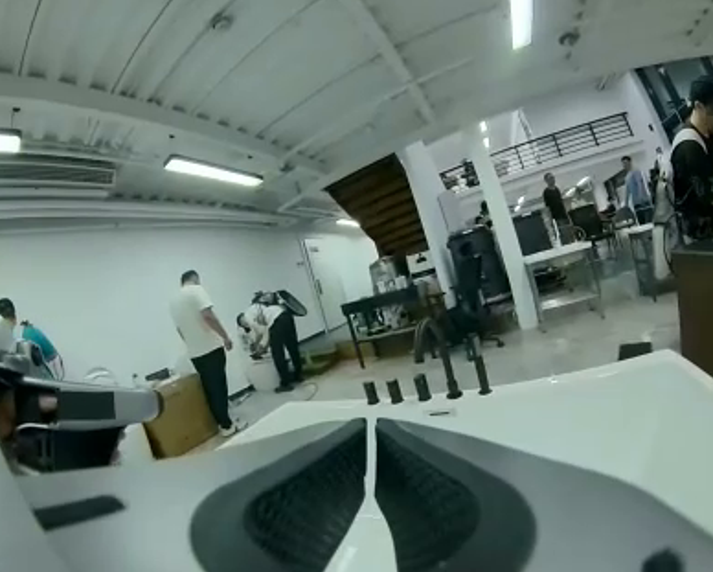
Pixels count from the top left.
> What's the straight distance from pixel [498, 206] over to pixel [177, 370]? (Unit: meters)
Roughly 4.126 m.
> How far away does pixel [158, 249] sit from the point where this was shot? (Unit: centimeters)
Roughly 326.7 cm.
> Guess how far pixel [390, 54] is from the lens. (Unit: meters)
Roughly 1.881 m.
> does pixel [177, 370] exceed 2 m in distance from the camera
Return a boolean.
True
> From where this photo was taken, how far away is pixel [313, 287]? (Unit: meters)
Roughly 5.553 m.
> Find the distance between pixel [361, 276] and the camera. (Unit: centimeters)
Roughly 581.7 cm.
